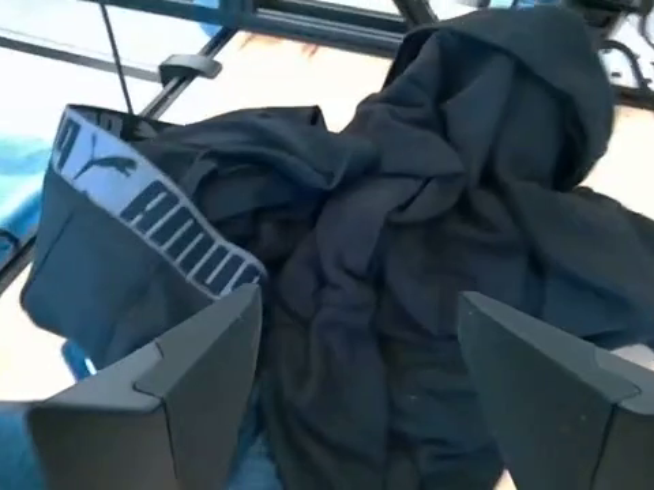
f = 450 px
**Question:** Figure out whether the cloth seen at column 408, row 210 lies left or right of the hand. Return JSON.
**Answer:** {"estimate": "right"}

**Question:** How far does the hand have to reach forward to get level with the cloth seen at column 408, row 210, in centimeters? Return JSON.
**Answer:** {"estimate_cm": 10.6}

